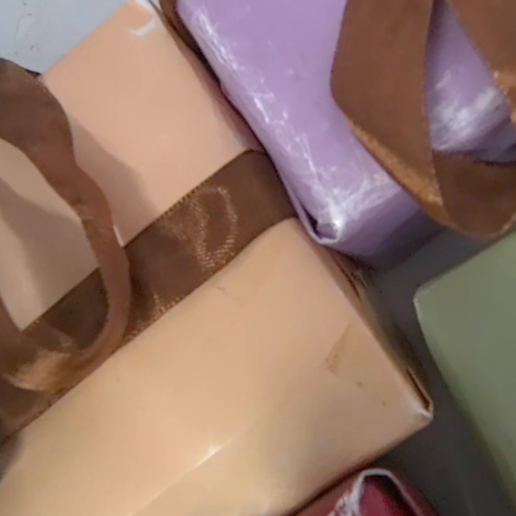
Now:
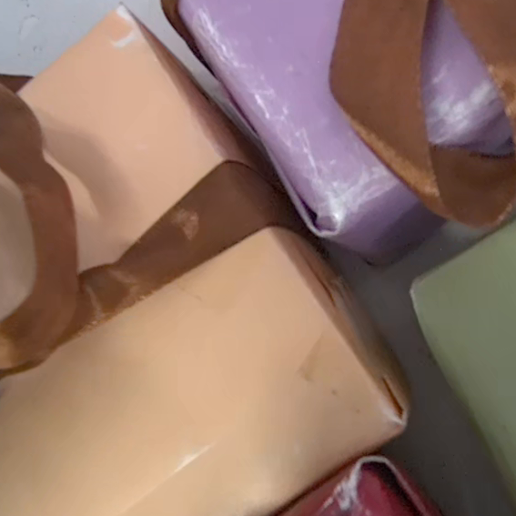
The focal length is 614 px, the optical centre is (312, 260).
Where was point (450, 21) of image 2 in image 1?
[454, 25]
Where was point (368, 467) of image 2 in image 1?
[370, 480]
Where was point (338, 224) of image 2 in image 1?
[338, 231]
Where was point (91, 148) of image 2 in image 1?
[98, 143]
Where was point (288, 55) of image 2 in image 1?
[290, 58]
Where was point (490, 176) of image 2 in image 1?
[495, 184]
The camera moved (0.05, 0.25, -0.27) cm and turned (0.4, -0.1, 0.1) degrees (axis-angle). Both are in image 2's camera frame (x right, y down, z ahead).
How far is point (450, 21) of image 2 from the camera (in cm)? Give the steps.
Same point in image 1: (454, 25)
Lens distortion: small, but non-square pixels can throw off triangulation
Depth ≈ 12.9 cm
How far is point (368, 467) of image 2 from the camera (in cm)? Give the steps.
Same point in image 1: (370, 480)
Lens distortion: small, but non-square pixels can throw off triangulation
Depth ≈ 12.8 cm
